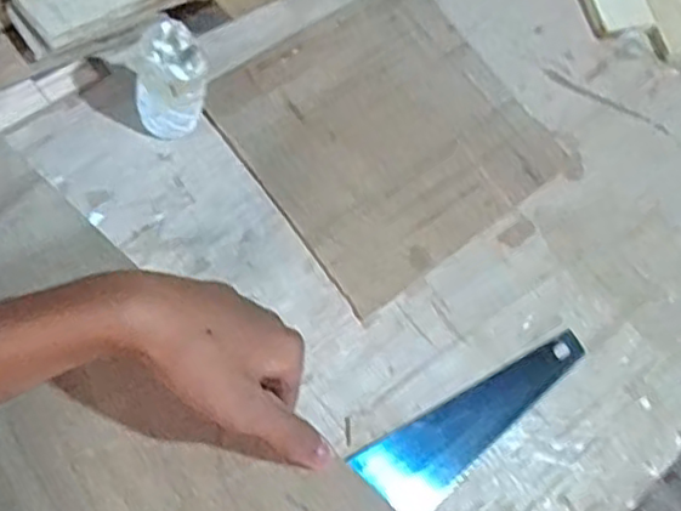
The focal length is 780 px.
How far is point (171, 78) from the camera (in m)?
0.725
